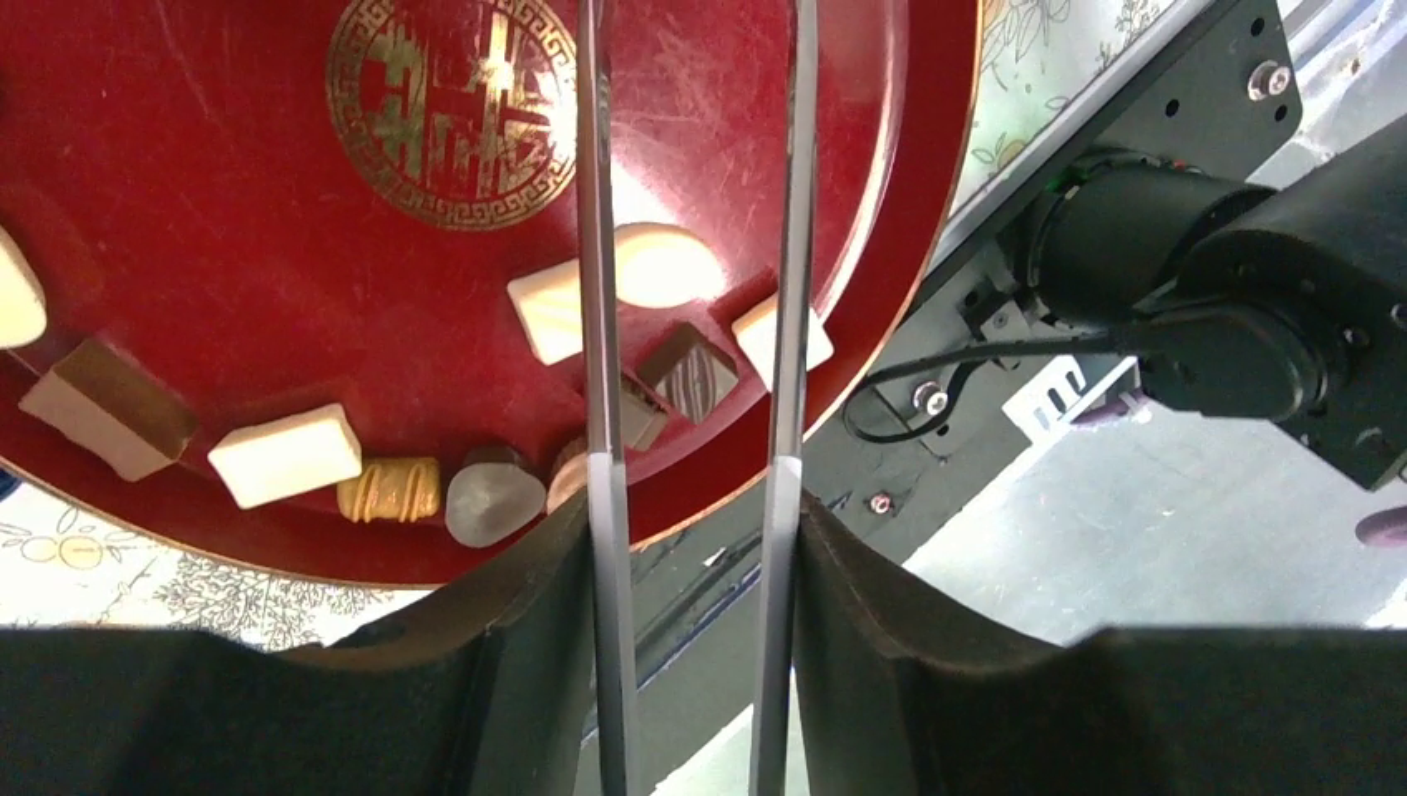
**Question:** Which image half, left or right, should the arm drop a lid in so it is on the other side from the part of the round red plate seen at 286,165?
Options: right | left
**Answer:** right

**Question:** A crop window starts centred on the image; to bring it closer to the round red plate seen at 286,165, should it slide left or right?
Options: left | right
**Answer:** left

